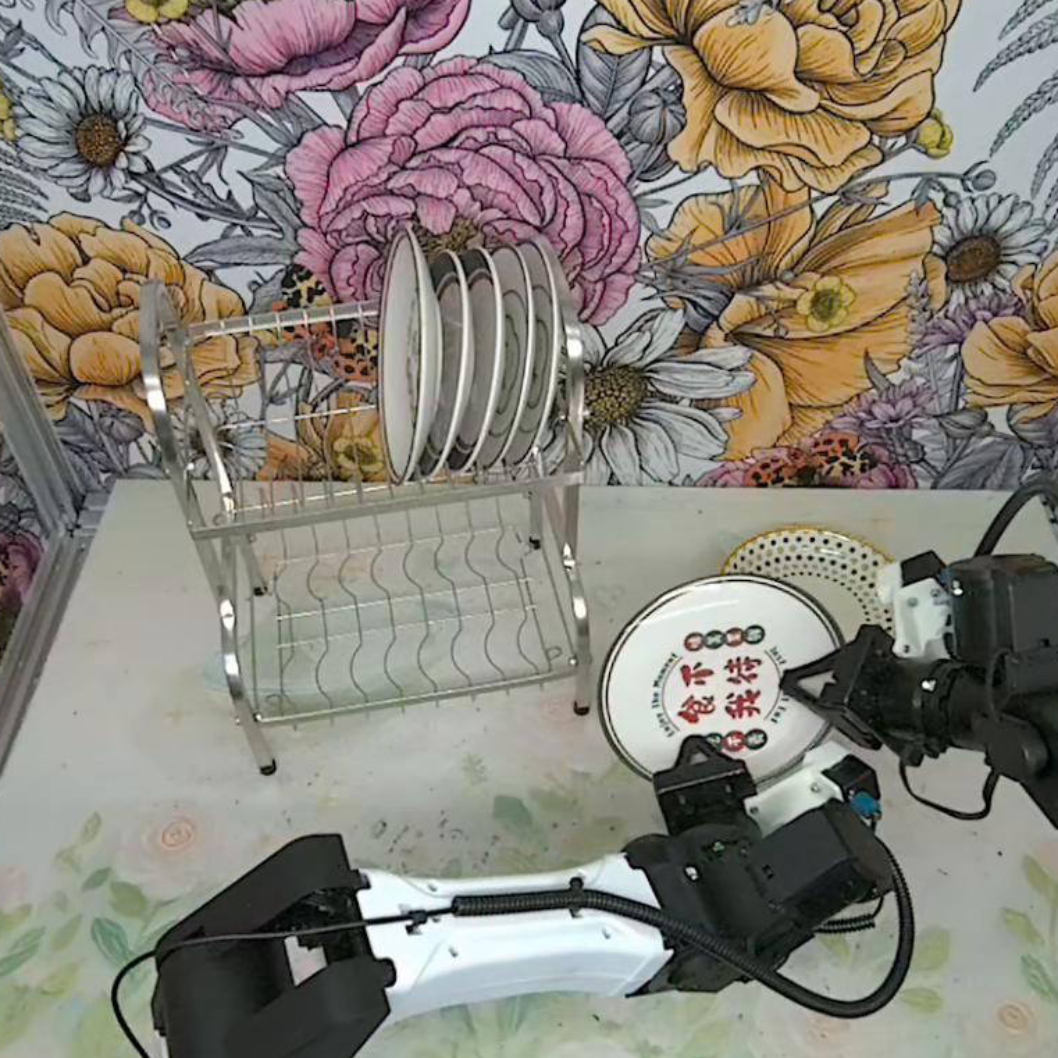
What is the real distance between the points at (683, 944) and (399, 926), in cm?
16.8
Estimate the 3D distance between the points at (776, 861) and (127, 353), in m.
0.871
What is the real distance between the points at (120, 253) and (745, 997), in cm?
89.5
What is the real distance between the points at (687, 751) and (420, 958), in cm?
37.1
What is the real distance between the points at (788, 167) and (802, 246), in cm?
8.8
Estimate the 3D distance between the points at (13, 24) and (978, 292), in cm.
92.2
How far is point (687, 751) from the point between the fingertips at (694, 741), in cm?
2.0
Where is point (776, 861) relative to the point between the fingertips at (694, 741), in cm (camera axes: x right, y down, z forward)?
1.6, 4.2, -20.4
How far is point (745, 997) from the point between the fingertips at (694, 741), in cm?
23.0
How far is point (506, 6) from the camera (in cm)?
87.1
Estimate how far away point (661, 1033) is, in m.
0.852
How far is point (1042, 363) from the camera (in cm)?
114.6
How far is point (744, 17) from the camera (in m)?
0.879
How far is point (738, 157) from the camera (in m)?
0.970
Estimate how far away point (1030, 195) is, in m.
0.994
